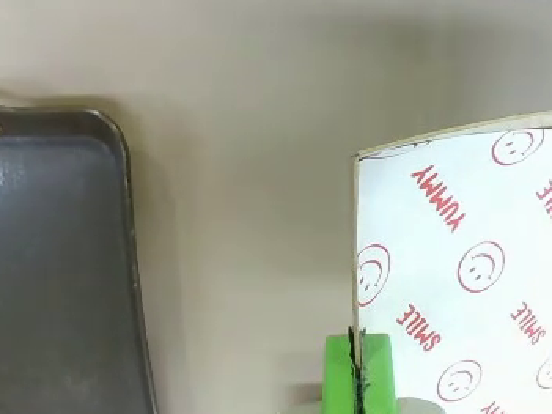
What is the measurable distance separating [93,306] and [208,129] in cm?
14.8

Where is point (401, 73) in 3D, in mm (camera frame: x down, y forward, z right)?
(-79, 323, 73)

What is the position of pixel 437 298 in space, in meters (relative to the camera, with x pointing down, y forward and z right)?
(0.026, 0.155, 0.045)

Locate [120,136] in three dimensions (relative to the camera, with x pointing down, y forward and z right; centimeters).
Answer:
(-4.1, 32.9, -9.3)

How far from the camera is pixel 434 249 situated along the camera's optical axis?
150 millimetres

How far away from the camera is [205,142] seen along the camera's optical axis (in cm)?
34.7

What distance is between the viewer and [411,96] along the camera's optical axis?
32.6cm

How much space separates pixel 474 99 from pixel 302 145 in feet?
0.352

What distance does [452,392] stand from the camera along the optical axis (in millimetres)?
166

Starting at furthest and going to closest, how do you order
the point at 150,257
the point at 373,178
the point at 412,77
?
1. the point at 150,257
2. the point at 412,77
3. the point at 373,178

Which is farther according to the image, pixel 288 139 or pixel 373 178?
pixel 288 139

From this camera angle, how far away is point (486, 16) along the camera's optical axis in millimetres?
309

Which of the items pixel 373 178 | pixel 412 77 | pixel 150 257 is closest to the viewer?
pixel 373 178

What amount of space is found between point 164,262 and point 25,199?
0.351 ft

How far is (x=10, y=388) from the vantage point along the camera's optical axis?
410 millimetres

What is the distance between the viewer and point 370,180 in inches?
5.50

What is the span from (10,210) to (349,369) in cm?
31.9

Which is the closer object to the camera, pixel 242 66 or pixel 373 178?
pixel 373 178

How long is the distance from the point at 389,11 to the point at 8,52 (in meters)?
0.249

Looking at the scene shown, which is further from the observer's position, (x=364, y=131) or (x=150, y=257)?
(x=150, y=257)

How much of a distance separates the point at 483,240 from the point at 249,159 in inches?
8.34

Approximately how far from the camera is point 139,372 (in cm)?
39.1

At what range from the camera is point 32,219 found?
37.1 cm
